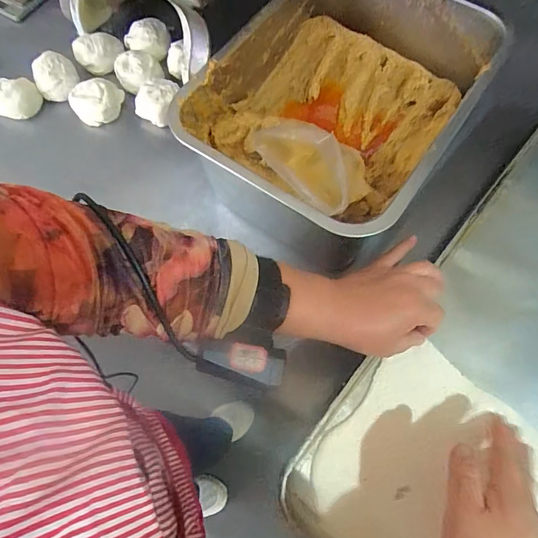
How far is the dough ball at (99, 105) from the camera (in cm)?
60.9
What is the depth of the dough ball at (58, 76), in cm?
62.1
